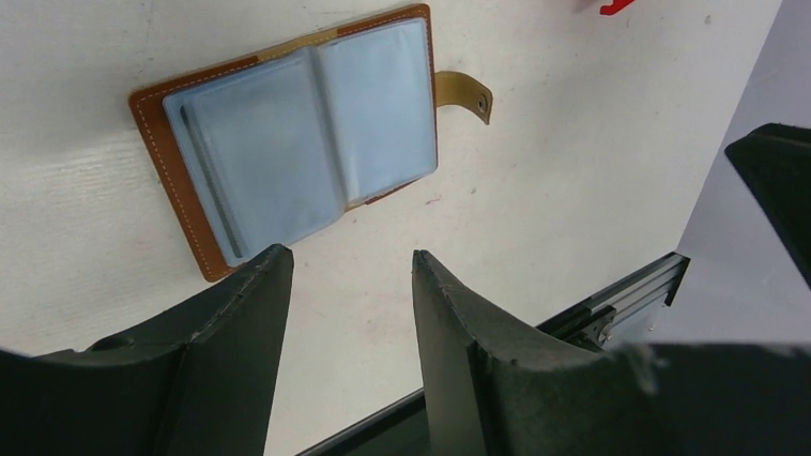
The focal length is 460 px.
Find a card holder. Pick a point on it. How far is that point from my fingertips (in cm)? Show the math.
Where the fingertips would meet: at (349, 257), depth ~ 14.9 cm
Card holder: at (290, 134), depth ~ 22.5 cm
Ahead = object depth - fingertip depth = 22.5 - 14.9 = 7.6 cm
Right of the fingertips ~ -3.1 cm
Down from the fingertips ~ -5.1 cm
Total distance = sqrt(ahead**2 + right**2 + down**2) = sqrt(7.6**2 + (-3.1)**2 + (-5.1)**2) = 9.7 cm
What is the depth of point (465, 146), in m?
0.320
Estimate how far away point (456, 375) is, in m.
0.075
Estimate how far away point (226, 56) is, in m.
0.205
